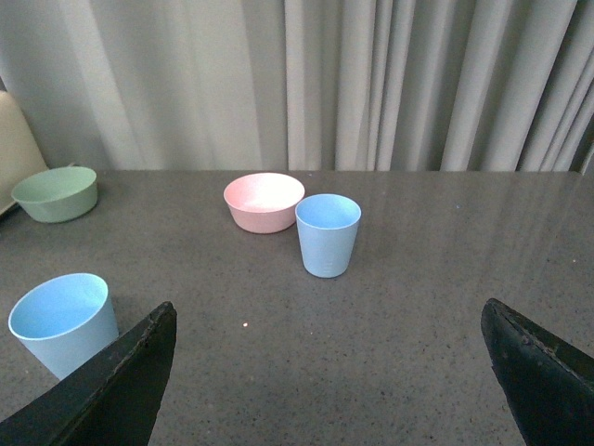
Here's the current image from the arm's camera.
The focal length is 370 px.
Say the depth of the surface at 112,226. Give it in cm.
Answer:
approximately 56.1 centimeters
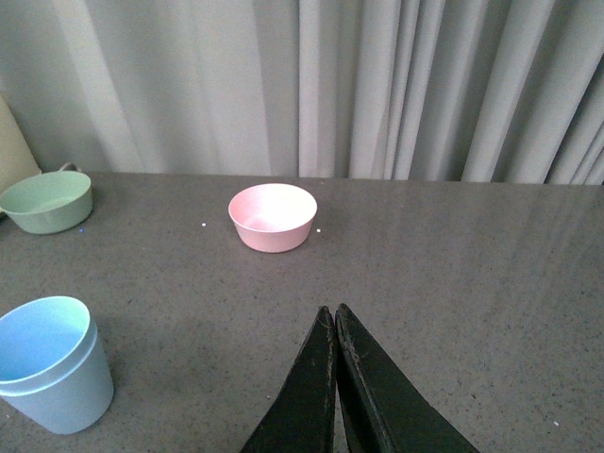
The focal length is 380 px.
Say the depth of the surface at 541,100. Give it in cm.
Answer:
approximately 58.9 centimeters
